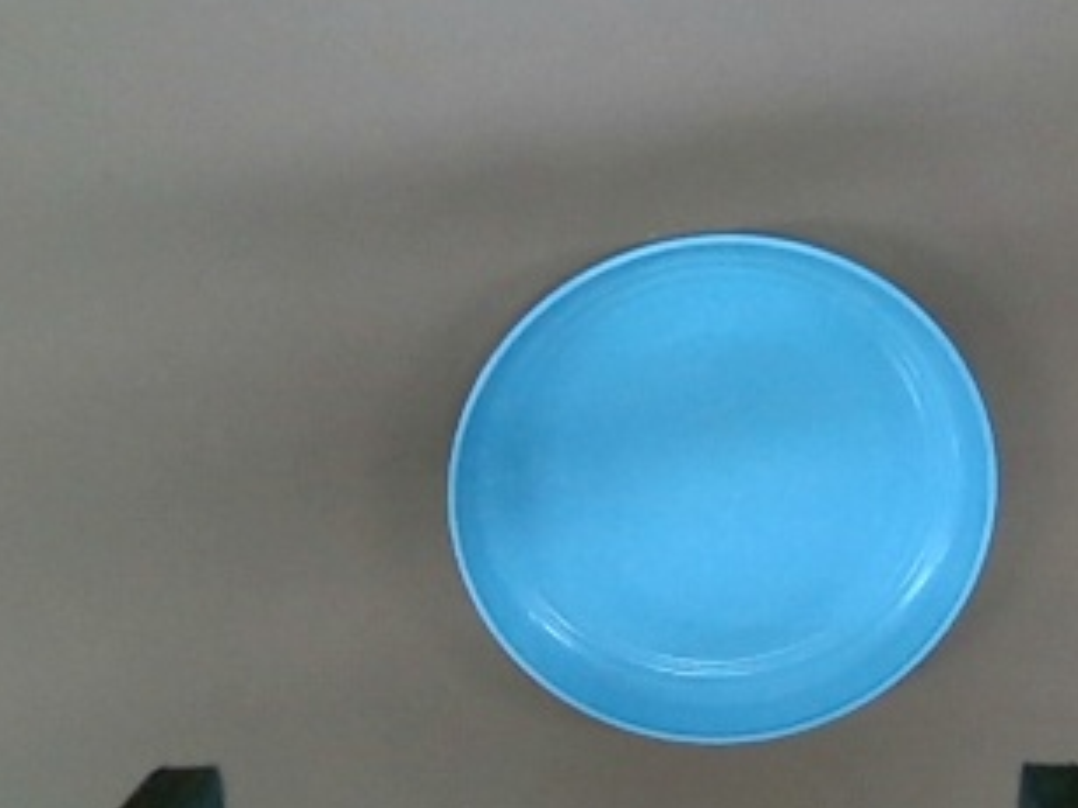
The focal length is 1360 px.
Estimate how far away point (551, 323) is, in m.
0.483
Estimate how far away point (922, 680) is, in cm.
54.2
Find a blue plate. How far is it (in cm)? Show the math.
Position in the image: (726, 445)
Opposite edges: (453, 487), (995, 487)
Size in the image = 995 - 453 = 542 px
Physical size ≈ 19.7 cm
Distance = focal length * physical size / size in the image = 1360 * 19.7 / 542 = 49.4 cm
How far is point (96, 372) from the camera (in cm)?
49.0
